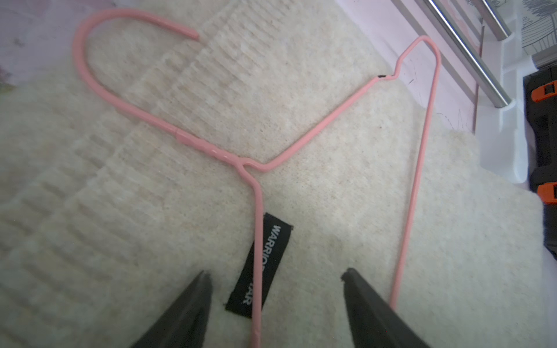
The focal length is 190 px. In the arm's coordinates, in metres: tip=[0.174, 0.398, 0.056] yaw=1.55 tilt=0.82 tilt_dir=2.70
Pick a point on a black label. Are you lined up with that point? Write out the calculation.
Black label: pixel (274, 241)
Going straight down, the gripper lands at: (270, 277)
Error right in the image: about 0.002 m
Error up in the image: about 0.017 m
Image right, in the arm's axes = (cos(yaw), sin(yaw)) = (cos(1.55), sin(1.55)) = (0.021, 1.000)
Image up, in the arm's axes = (-sin(yaw), cos(yaw)) = (-1.000, 0.021)
Move = error right * image right + error up * image up = 0.002 * (0.021, 1.000) + 0.017 * (-1.000, 0.021) = (-0.017, 0.002) m
New position = tip + move = (0.174, 0.398) + (-0.017, 0.002) = (0.157, 0.400) m
Distance to move = sqrt((-0.017)^2 + 0.002^2) = 0.017 m
Lined up (within 0.02 m)? 0.017 < 0.02, so yes
